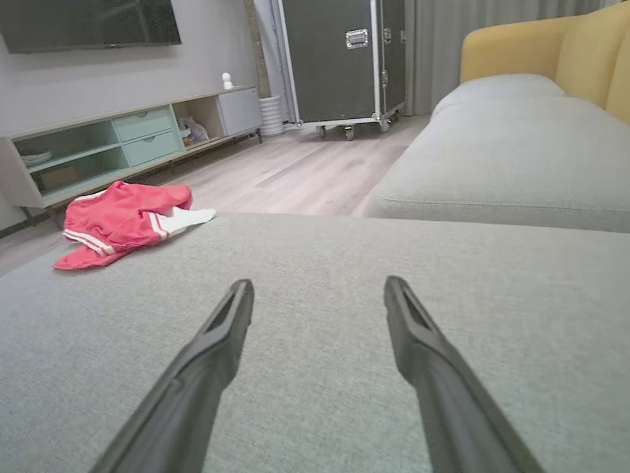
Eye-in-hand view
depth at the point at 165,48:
2.56 metres.
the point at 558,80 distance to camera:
2.00 metres.
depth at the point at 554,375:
0.18 metres.
